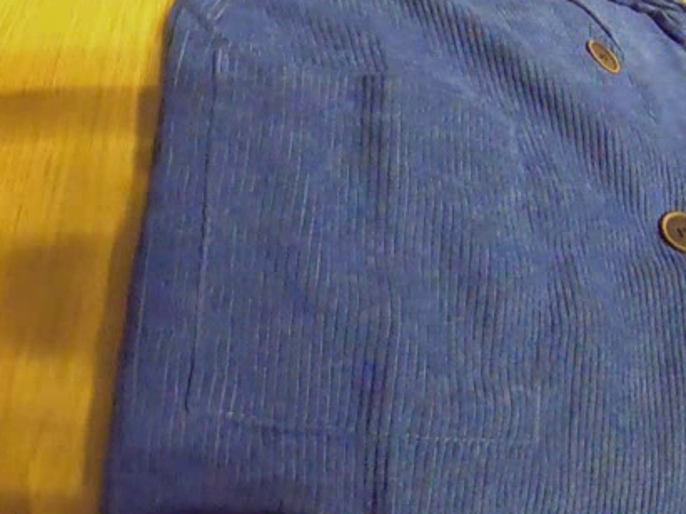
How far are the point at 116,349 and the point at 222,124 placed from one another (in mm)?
87

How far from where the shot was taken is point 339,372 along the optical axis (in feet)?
0.488

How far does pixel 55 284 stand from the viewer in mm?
139

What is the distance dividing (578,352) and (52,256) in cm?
17.6

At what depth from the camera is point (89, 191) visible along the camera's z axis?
0.150 metres

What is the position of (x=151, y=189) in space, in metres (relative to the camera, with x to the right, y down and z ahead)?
(-0.056, -0.024, 0.152)

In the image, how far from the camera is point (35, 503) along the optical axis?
118mm

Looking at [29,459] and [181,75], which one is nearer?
[29,459]

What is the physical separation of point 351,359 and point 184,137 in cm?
9.1

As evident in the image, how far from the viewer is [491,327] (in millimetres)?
167

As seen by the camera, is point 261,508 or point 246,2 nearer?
point 261,508

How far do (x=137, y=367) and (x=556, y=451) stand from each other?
5.50 inches

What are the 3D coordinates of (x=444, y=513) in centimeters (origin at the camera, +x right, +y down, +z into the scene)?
(3.7, 8.4, 14.5)

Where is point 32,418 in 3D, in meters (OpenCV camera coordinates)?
(-0.086, 0.051, 0.125)

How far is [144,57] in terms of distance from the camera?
17.1cm

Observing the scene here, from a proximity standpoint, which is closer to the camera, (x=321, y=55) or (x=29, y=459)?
(x=29, y=459)

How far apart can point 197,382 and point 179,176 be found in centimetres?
7.0

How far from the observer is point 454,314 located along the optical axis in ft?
0.544

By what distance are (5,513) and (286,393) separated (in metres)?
0.094

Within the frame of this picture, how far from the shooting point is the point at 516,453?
0.158 metres

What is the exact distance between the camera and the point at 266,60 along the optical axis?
177 mm
